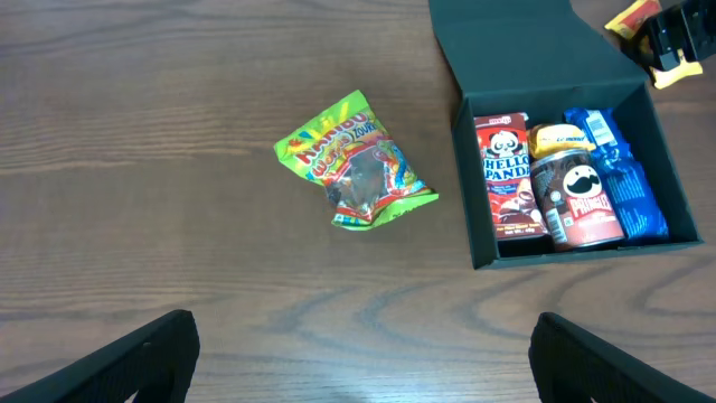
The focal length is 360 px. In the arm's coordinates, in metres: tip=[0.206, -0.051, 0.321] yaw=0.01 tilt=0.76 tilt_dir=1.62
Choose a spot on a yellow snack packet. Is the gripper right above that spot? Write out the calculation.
Yellow snack packet: pixel (553, 139)
Where the gripper would land: (369, 318)
Offset right in the picture ≈ 0.203 m
Offset up in the picture ≈ 0.189 m
Picture right, in the arm's axes = (cos(yaw), sin(yaw)) = (cos(0.01), sin(0.01)) = (1.000, 0.010)
Picture up, in the arm's axes = (-sin(yaw), cos(yaw)) = (-0.010, 1.000)
Move = offset right * picture right + offset up * picture up = 0.203 * (1.000, 0.010) + 0.189 * (-0.010, 1.000) = (0.201, 0.191) m
New position = tip + move = (0.206, -0.051) + (0.201, 0.191) = (0.407, 0.140) m
Length of the move = sqrt(0.201^2 + 0.191^2) = 0.277 m
Lined up (within 0.02 m)? 0.277 >= 0.02, so no
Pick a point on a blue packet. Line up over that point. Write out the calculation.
Blue packet: pixel (620, 171)
Where the gripper would land: (369, 318)
Offset right in the picture ≈ 0.273 m
Offset up in the picture ≈ 0.152 m
Picture right, in the arm's axes = (cos(yaw), sin(yaw)) = (cos(0.01), sin(0.01)) = (1.000, 0.010)
Picture up, in the arm's axes = (-sin(yaw), cos(yaw)) = (-0.010, 1.000)
Move = offset right * picture right + offset up * picture up = 0.273 * (1.000, 0.010) + 0.152 * (-0.010, 1.000) = (0.271, 0.155) m
New position = tip + move = (0.206, -0.051) + (0.271, 0.155) = (0.477, 0.104) m
Length of the move = sqrt(0.271^2 + 0.155^2) = 0.312 m
Lined up before moving (within 0.02 m)? 0.312 >= 0.02, so no
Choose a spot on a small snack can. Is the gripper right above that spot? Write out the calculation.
Small snack can: pixel (583, 223)
Where the gripper would land: (369, 318)
Offset right in the picture ≈ 0.214 m
Offset up in the picture ≈ 0.092 m
Picture right, in the arm's axes = (cos(yaw), sin(yaw)) = (cos(0.01), sin(0.01)) = (1.000, 0.010)
Picture up, in the arm's axes = (-sin(yaw), cos(yaw)) = (-0.010, 1.000)
Move = offset right * picture right + offset up * picture up = 0.214 * (1.000, 0.010) + 0.092 * (-0.010, 1.000) = (0.213, 0.094) m
New position = tip + move = (0.206, -0.051) + (0.213, 0.094) = (0.419, 0.043) m
Length of the move = sqrt(0.213^2 + 0.094^2) = 0.233 m
Lined up (within 0.02 m)? 0.233 >= 0.02, so no
